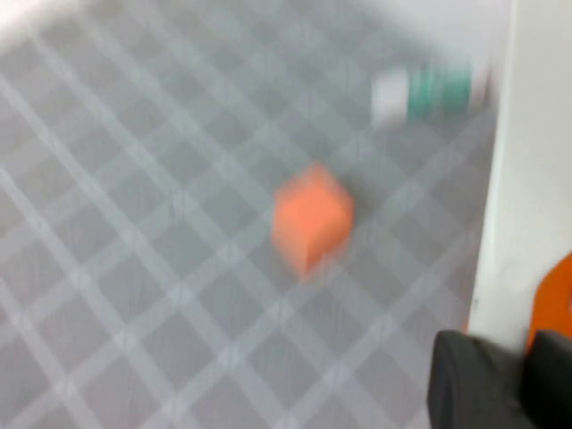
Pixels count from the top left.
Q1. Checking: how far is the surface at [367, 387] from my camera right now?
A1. About 32.5 centimeters from the camera.

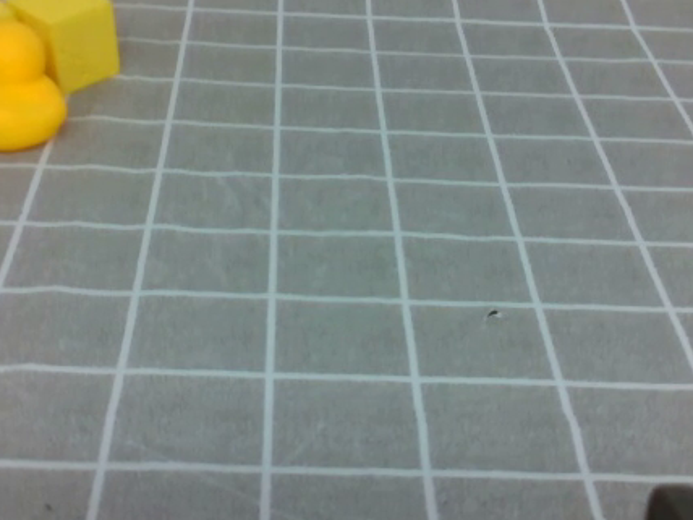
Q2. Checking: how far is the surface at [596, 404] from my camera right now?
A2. About 33.4 centimeters from the camera.

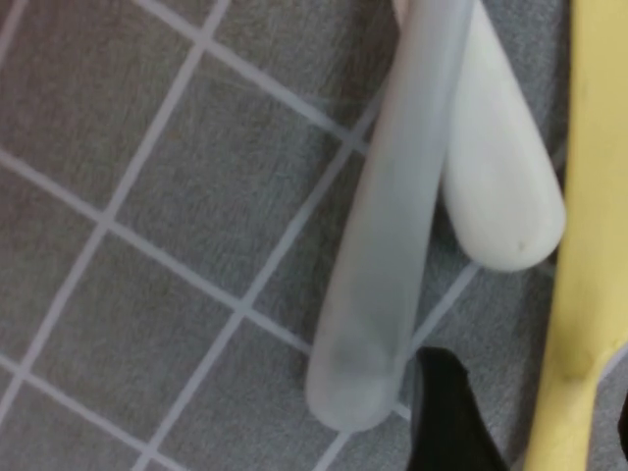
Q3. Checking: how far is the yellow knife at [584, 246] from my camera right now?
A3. About 14.7 centimeters from the camera.

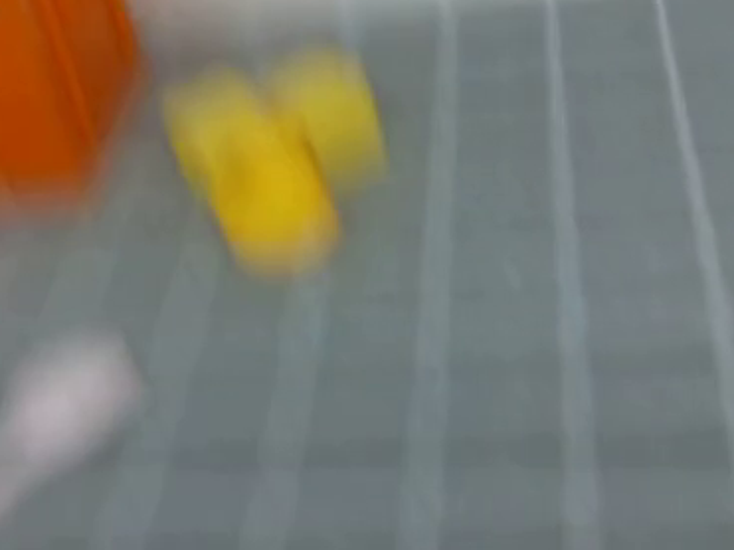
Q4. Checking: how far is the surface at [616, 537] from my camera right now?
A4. About 37.0 centimeters from the camera.

